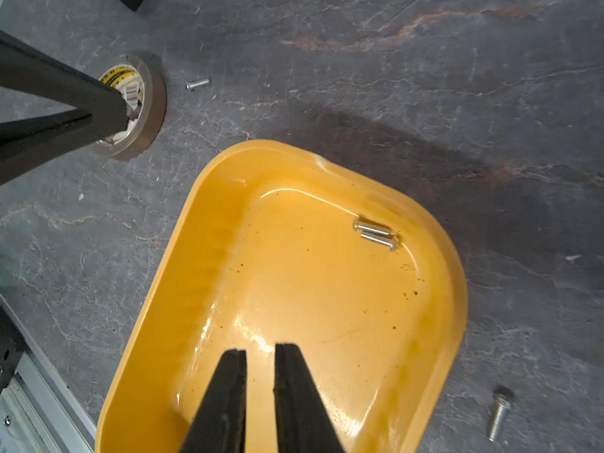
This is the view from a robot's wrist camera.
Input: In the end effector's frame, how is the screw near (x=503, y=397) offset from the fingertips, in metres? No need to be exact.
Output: Right 0.13m, down 0.09m, forward 0.05m
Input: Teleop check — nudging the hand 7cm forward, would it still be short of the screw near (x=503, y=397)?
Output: Nope
